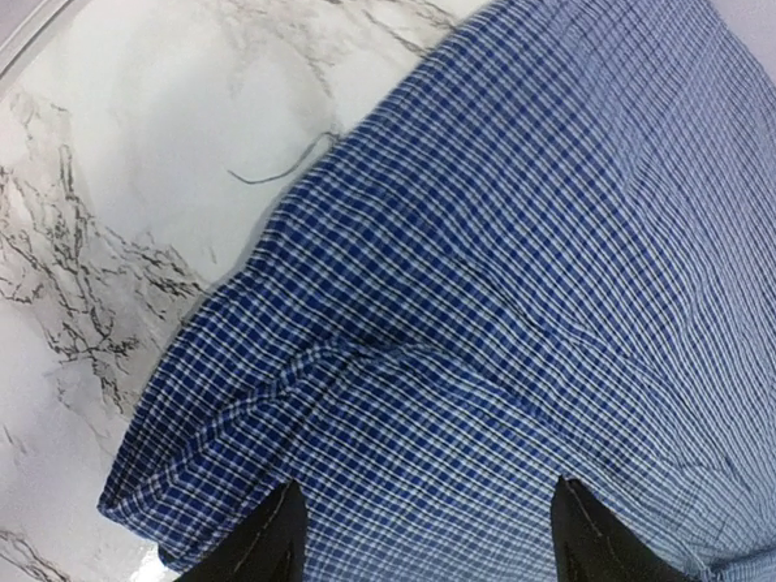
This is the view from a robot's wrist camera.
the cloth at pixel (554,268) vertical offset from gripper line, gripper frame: 0.012 meters up
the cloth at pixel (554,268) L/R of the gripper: right
